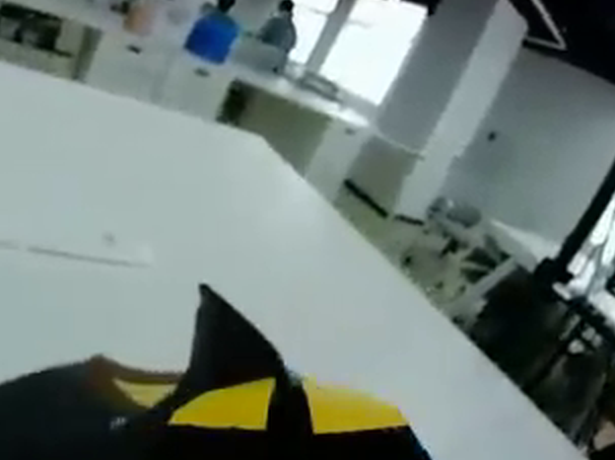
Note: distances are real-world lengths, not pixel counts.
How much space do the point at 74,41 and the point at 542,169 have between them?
514.3 centimetres

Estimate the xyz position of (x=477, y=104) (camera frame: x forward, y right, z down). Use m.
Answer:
(4.140, 1.804, -1.291)

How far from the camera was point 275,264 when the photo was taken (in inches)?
20.90

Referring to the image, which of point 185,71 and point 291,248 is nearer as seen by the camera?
point 291,248

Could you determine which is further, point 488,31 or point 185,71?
point 488,31

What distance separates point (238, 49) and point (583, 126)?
3.67 meters

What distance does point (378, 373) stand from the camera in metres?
0.42

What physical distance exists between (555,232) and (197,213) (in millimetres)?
4415

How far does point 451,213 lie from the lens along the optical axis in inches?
128.27

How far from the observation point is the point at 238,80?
2.36 metres

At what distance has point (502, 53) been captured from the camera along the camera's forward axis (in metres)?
3.98

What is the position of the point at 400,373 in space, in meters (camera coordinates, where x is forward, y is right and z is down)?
(0.442, 0.102, 0.156)

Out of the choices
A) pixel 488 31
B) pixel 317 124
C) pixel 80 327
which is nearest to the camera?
pixel 80 327

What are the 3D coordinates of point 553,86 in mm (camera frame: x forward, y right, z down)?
(4203, 2868, -1607)

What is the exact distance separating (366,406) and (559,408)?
2.26 meters

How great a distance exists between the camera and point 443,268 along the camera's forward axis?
10.441 feet

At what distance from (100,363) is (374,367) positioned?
10.82 inches

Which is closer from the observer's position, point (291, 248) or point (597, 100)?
point (291, 248)

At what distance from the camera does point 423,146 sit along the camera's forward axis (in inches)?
158.97

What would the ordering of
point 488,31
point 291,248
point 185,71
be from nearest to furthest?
point 291,248, point 185,71, point 488,31

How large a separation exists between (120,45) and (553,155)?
13.977 ft

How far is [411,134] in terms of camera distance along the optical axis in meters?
4.15

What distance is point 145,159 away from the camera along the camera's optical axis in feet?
2.02
